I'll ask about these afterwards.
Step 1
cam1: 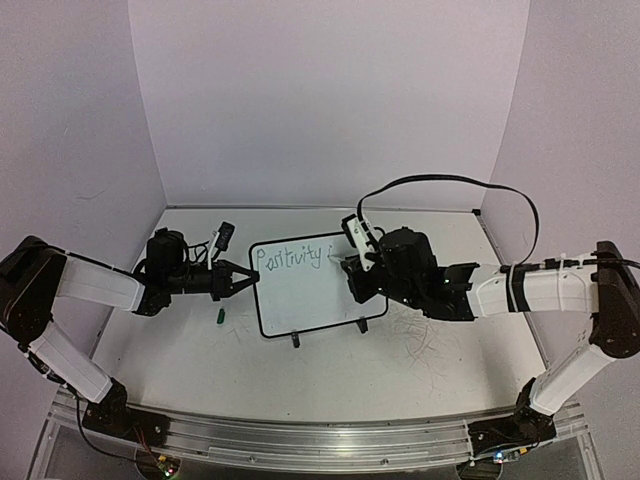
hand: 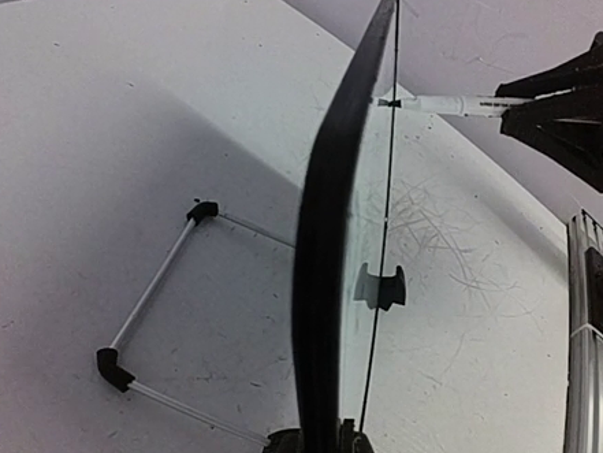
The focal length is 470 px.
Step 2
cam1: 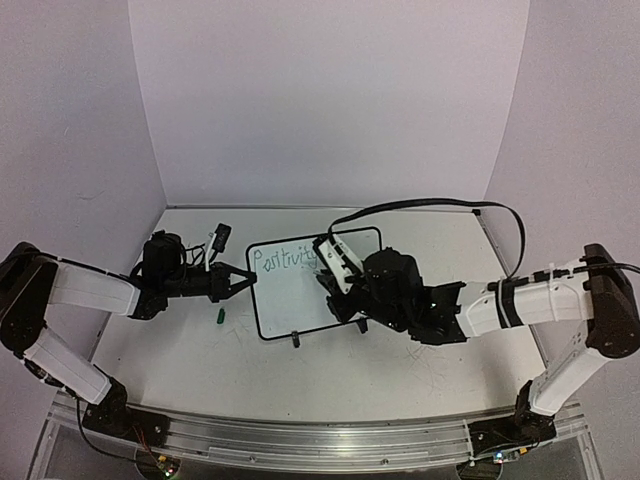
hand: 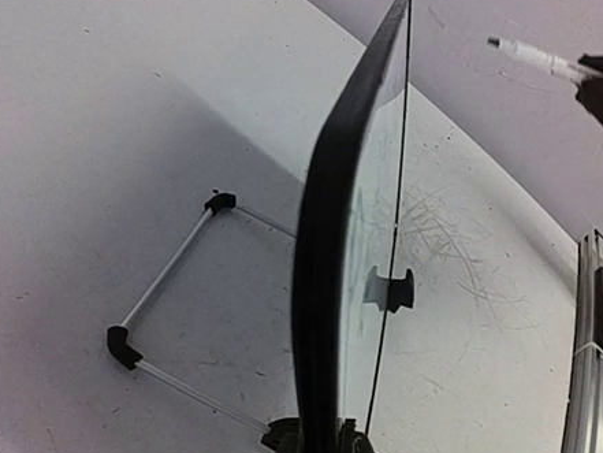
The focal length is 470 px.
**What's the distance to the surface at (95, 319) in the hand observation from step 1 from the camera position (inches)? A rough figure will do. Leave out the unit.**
10

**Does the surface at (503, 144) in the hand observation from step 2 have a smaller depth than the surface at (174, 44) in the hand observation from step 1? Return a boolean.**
False

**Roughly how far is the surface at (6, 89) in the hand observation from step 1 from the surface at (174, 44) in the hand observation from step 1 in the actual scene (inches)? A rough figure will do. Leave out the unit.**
8

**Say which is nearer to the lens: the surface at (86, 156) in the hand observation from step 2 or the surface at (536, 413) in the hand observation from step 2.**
surface at (86, 156) in the hand observation from step 2

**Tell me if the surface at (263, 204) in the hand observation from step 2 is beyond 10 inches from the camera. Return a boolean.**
True

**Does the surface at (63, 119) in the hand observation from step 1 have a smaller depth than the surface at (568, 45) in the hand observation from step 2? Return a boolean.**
True

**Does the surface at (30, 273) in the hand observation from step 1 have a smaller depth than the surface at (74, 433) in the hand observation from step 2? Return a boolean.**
False

